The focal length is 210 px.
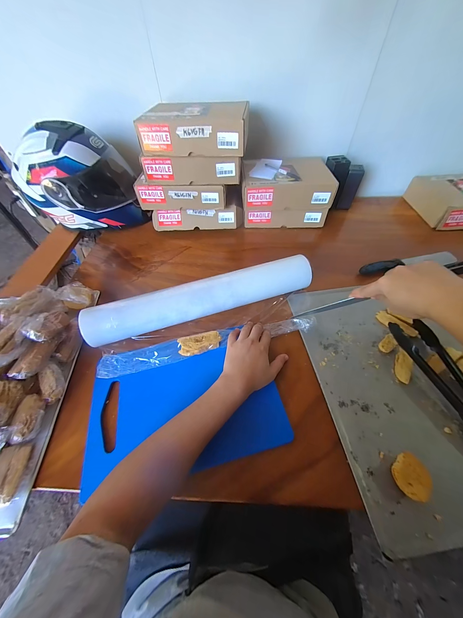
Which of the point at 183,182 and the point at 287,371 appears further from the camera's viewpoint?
the point at 183,182

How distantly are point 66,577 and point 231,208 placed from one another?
747mm

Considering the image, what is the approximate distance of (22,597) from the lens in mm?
174

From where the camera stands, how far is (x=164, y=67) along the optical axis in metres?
0.609

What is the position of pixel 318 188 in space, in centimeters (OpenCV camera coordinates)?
(24.7, -34.4, 60.5)

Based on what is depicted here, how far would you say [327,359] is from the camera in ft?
1.413

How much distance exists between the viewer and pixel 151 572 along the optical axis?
1.249ft

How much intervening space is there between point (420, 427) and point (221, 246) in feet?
2.051

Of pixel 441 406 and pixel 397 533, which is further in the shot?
pixel 441 406

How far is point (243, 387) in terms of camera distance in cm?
34.7

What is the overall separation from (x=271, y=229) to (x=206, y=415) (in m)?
0.613

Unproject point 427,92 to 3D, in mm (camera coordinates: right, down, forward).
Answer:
(661, -729, 716)

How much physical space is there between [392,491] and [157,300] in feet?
1.616

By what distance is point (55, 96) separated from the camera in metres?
0.791

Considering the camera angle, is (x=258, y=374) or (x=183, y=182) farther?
(x=183, y=182)

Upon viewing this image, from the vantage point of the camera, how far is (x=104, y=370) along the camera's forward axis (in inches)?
15.72

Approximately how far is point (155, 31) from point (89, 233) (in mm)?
610

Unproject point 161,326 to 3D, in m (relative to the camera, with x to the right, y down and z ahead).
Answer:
(-0.151, 0.038, 0.456)

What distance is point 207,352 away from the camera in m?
0.438

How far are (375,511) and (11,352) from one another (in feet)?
2.036

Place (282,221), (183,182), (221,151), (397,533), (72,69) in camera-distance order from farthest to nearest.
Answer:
(72,69) → (282,221) → (183,182) → (221,151) → (397,533)

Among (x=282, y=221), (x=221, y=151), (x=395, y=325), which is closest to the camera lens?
(x=395, y=325)

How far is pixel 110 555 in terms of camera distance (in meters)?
0.205
